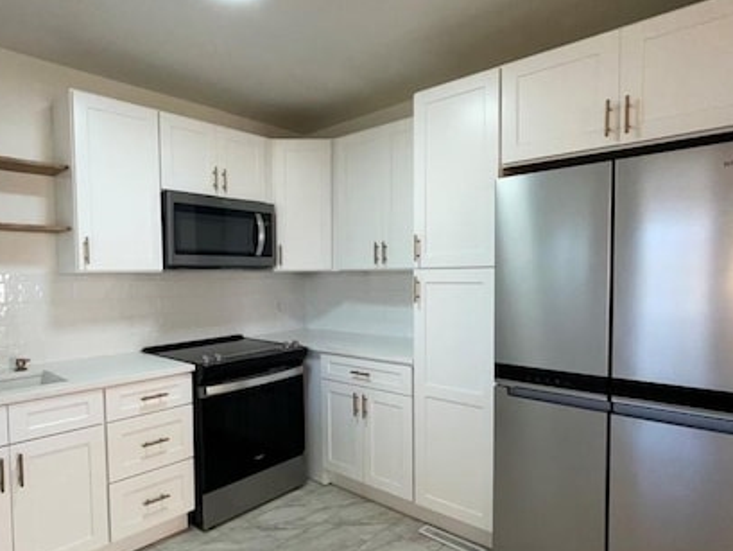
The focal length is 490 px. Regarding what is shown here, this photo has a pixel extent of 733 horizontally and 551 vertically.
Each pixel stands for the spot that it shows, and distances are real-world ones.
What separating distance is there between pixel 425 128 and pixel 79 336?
2203 millimetres

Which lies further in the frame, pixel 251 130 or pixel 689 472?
pixel 251 130

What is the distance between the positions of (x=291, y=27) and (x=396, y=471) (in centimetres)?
237

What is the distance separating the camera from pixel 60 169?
242 centimetres

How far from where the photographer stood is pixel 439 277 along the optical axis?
99.9 inches

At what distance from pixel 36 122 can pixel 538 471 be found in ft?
9.78

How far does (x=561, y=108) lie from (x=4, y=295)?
108 inches

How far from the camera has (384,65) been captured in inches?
110

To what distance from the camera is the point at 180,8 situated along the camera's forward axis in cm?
208

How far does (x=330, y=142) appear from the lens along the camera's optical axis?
3419mm

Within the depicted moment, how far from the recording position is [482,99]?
2362 millimetres

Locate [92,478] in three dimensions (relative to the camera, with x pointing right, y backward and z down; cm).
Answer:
(-127, -208, 94)

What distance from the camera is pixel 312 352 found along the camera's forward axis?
3.18m

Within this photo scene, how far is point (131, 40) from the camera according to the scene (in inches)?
91.9

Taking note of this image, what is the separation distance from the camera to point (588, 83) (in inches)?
81.3

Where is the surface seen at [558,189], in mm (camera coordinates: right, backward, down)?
(750, -2059, -337)

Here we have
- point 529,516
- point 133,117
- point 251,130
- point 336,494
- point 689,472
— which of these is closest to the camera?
point 689,472

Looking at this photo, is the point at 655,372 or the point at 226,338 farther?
the point at 226,338

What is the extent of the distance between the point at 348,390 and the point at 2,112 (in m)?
2.40

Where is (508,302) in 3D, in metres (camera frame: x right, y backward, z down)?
(0.60, -2.19, 0.12)

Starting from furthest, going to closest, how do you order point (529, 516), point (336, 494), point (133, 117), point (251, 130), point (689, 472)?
point (251, 130), point (336, 494), point (133, 117), point (529, 516), point (689, 472)

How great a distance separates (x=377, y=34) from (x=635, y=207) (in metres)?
1.41

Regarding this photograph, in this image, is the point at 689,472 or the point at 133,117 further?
the point at 133,117
